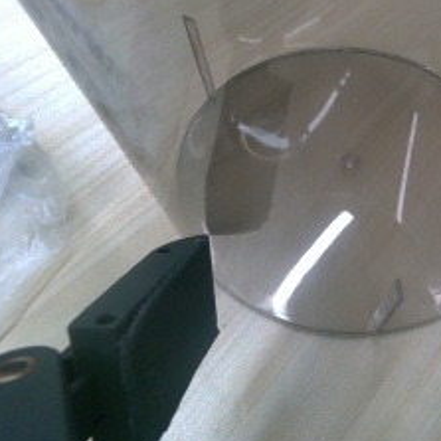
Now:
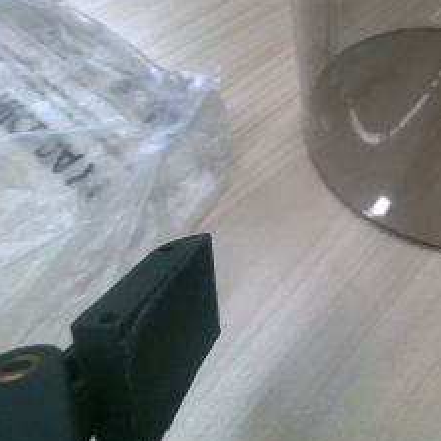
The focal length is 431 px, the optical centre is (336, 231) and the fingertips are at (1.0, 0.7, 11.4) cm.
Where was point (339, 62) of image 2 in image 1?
[219, 95]
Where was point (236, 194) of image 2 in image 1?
[78, 267]
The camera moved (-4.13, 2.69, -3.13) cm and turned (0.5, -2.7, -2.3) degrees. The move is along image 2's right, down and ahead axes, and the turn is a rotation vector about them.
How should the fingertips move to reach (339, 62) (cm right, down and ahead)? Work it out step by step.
Same point in image 1: (219, 95)
Lens distortion: small
Without the rotation = (219, 95) rotated by (-0.5, 2.7, 2.3) degrees = (246, 97)
Parallax in x = 246 − 339 = -93 px
Pixels from centre = 246 − 336 = -90 px
Depth = (focal length × move right − pixels from centre × move ahead) ÷ parallax = (431 × (-4.13) − (-90) × (-3.13)) ÷ (-93) = (-1780.03 − 281.7) ÷ (-93) = -2061.73 ÷ (-93) = 22.2 cm
Right of the camera = (x − centre x) × depth ÷ focal length = (339 − 336) × 22.2 ÷ 431 = 0.2 cm
Down from the camera = (y − centre y) × depth ÷ focal length = (62 − 231) × 22.2 ÷ 431 = -8.7 cm
Offset = (right, down, depth) − fingertips = (0.2, -8.7, 22.2) − (1.0, 0.7, 11.4) = (-0.8, -9.4, 10.8) cm
Between the fingers? no
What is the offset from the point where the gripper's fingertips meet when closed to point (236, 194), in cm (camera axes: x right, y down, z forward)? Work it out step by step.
Same point in image 1: (78, 267)
Lens distortion: small
Without the rotation = (78, 267) rotated by (-0.5, 2.7, 2.3) degrees = (103, 260)
Parallax in x = 103 − 236 = -133 px
Pixels from centre = 103 − 336 = -233 px
Depth = (focal length × move right − pixels from centre × move ahead) ÷ parallax = (431 × (-4.13) − (-233) × (-3.13)) ÷ (-133) = (-1780.03 − 729.29) ÷ (-133) = -2509.32 ÷ (-133) = 18.9 cm
Right of the camera = (x − centre x) × depth ÷ focal length = (236 − 336) × 18.9 ÷ 431 = -4.4 cm
Down from the camera = (y − centre y) × depth ÷ focal length = (194 − 231) × 18.9 ÷ 431 = -1.6 cm
Offset = (right, down, depth) − fingertips = (-4.4, -1.6, 18.9) − (1.0, 0.7, 11.4) = (-5.4, -2.3, 7.5) cm
Between the fingers? no
